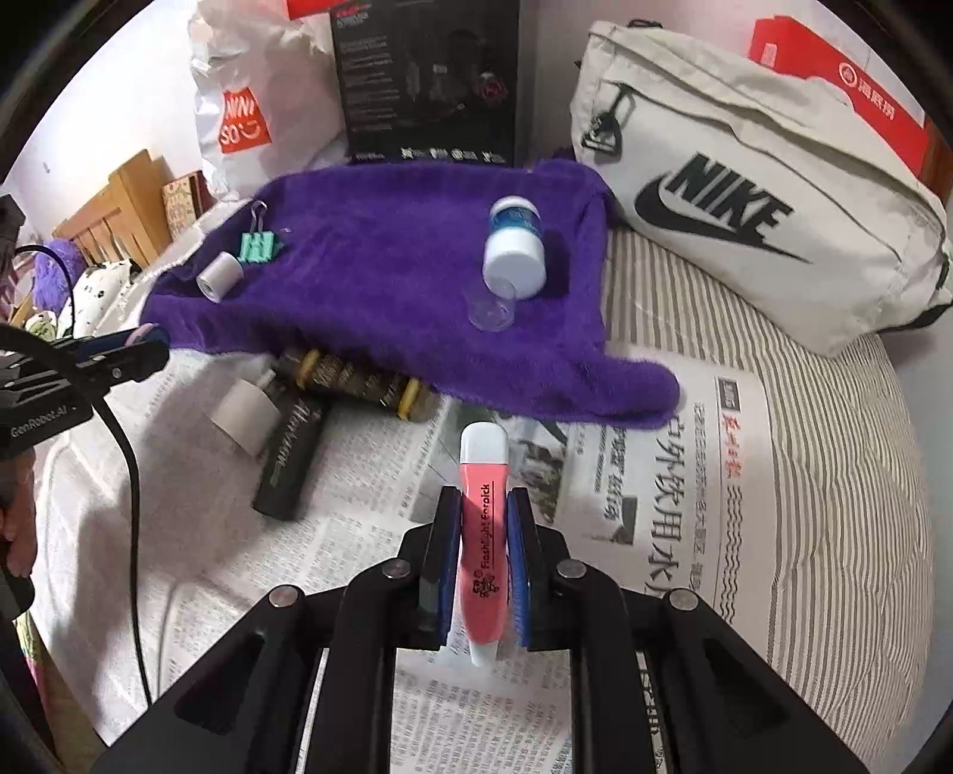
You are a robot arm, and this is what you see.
The dark Grand Reserve tube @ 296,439 would vanish from the frame earliest under a pan in which direction, right or left? right
An arm moving in from the image's right side grabs the first object it reaches horizontally. Which is it, the dark Grand Reserve tube or the white cap @ 484,445? the white cap
